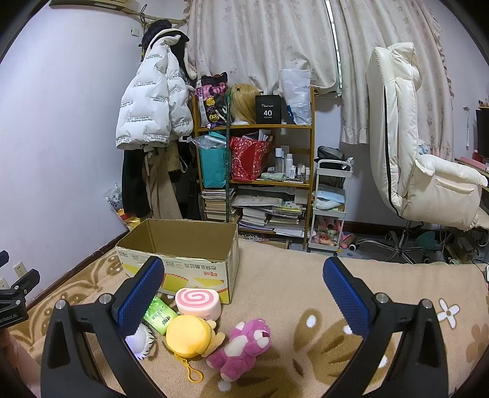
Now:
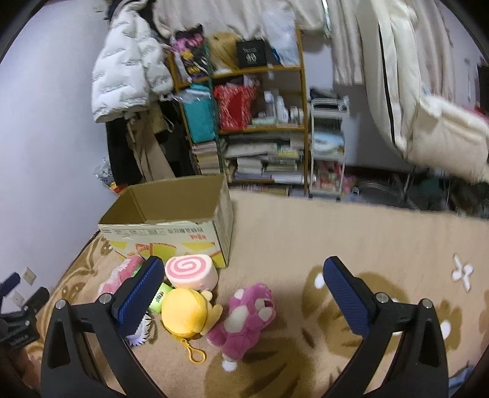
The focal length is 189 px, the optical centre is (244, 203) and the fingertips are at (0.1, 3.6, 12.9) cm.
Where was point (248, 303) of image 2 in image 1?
[248, 333]
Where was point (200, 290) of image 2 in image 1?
[205, 319]
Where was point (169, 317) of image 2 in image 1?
[173, 338]
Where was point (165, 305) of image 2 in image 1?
[171, 328]
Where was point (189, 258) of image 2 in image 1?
[199, 291]
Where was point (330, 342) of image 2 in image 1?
[318, 372]
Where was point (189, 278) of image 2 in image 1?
[197, 308]
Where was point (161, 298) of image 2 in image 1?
[167, 322]
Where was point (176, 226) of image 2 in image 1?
[193, 262]
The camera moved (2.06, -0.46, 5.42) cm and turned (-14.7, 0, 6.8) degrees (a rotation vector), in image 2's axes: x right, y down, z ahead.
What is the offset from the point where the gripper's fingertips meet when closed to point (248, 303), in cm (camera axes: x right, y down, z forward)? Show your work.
Match in image 1: (248, 333)
Lens distortion: too large to triangulate
Estimated depth ≈ 23.0 cm
Right of the camera ≈ 0.6 cm
Down from the camera ≈ 13.6 cm
Offset = (right, down, depth) - fingertips = (0.6, 13.6, 23.0) - (0.1, 3.6, 12.9) = (0.5, 10.0, 10.1) cm
Would the fingertips close on that exact spot? no
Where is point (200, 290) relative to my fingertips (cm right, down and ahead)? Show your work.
Match in image 1: (205, 319)
Lens distortion: too large to triangulate
Estimated depth ≈ 26.8 cm
Right of the camera ≈ -6.9 cm
Down from the camera ≈ 13.6 cm
Offset = (right, down, depth) - fingertips = (-6.9, 13.6, 26.8) - (0.1, 3.6, 12.9) = (-7.0, 10.0, 13.9) cm
Would the fingertips close on that exact spot? no
